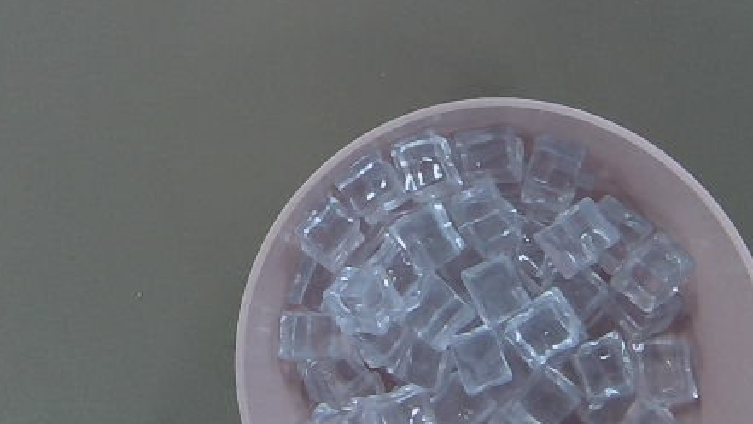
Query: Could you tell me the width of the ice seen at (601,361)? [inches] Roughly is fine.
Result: 1 in
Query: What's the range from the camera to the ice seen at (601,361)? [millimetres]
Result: 330 mm
